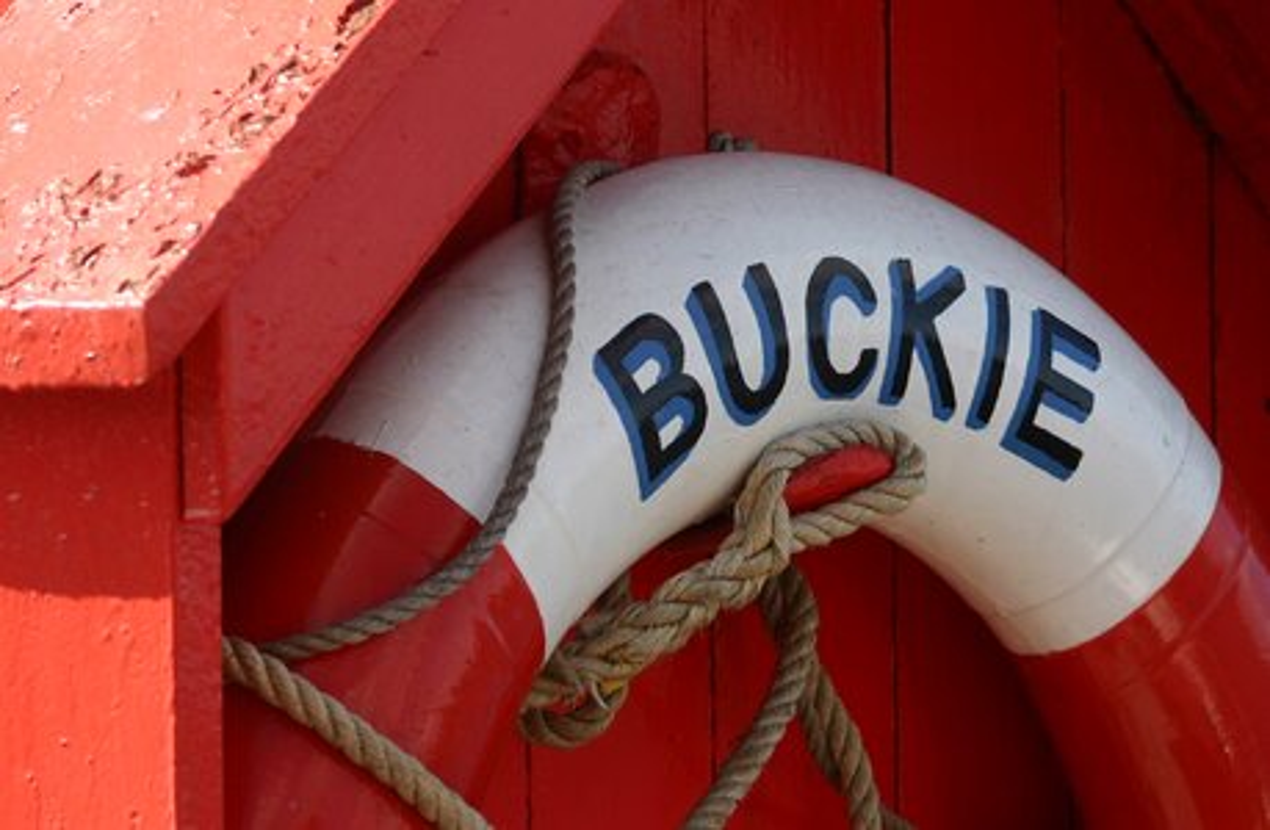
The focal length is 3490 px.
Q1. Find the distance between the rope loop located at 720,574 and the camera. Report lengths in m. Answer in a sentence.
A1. That's 1.82m.

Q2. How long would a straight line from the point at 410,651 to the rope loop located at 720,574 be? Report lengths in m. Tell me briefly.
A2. Roughly 0.21m in a straight line.

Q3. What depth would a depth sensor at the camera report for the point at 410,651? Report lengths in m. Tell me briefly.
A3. Roughly 1.68m.

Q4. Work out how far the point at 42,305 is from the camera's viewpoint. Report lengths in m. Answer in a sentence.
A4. The point at 42,305 sits about 1.41m away.

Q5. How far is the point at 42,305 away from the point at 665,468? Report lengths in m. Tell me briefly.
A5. Around 0.49m.

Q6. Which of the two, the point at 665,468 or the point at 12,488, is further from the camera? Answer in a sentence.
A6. The point at 665,468 is more distant.

